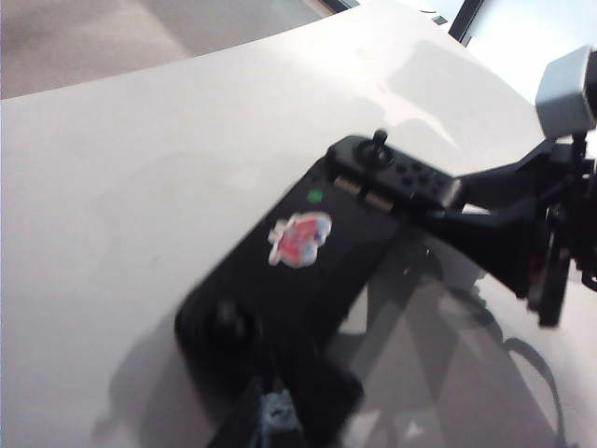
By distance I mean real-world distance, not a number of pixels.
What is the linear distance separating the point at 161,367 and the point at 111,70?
4.380 ft

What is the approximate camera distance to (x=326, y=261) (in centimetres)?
26.6

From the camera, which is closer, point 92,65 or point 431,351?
point 431,351

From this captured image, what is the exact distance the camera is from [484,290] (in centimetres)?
31.7

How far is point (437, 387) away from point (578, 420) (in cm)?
10.0

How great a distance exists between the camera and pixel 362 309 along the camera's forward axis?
11.24 inches

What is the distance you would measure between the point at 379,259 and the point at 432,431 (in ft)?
0.35

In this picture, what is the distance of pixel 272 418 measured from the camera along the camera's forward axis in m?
0.09

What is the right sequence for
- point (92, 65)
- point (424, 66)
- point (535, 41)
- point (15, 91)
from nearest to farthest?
point (424, 66) < point (535, 41) < point (15, 91) < point (92, 65)

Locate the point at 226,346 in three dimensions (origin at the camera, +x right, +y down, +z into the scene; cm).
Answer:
(-4.2, 6.4, 22.2)

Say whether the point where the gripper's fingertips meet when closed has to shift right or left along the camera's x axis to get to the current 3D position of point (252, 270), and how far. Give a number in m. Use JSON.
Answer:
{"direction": "left", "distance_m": 0.023}

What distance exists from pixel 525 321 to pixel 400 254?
101 mm

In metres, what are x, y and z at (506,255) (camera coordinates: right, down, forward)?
(0.130, 0.019, 0.275)

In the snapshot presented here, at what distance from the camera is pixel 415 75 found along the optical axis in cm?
45.3

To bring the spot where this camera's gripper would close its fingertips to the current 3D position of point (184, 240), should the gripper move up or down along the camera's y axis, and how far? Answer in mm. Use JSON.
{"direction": "up", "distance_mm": 28}

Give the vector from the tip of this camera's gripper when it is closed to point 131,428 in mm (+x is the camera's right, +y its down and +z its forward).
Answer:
(-80, 66, 123)

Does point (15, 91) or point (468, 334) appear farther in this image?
point (15, 91)

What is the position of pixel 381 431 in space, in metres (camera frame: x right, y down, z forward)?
(0.043, 0.119, 0.245)

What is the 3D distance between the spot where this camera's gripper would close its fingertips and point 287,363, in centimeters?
13.3

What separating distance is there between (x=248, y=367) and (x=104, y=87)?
0.26 meters

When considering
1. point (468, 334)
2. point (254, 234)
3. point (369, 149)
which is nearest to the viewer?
point (254, 234)

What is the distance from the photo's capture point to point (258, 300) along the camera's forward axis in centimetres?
24.0

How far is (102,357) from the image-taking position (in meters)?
0.23

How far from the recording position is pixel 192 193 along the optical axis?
0.31 meters

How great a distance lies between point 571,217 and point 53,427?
0.30 metres

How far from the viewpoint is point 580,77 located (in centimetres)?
22.5

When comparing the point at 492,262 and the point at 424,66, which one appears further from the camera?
the point at 424,66
